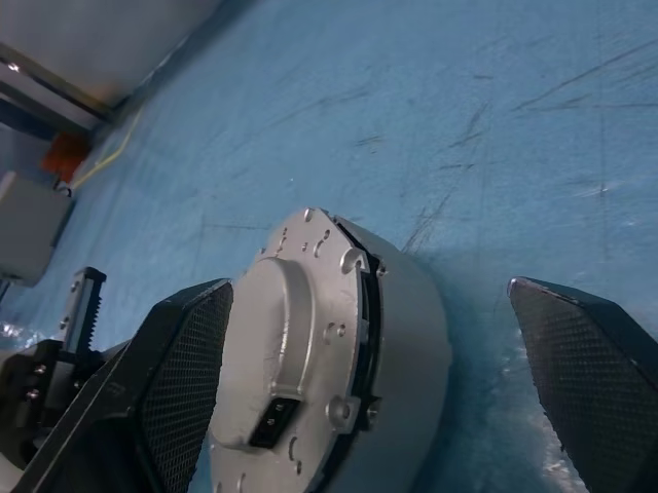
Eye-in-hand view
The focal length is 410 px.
From where the camera stands, is the lid at <277, 338> or the surface at <385, 43> closer? -> The lid at <277, 338>.
For this image, determine the depth of the housing at <411, 349>. (in millimetres) -> Approximately 99 millimetres.
I want to know how far the surface at <496, 454> is from the camera. (in millimetres) -> Approximately 110 millimetres.
distance from the surface at <443, 71> to the housing at <411, 349> (millimetres)? -> Approximately 149 millimetres.
What depth does the camera see the surface at <587, 324> at (millimetres)? -> Approximately 73 millimetres.
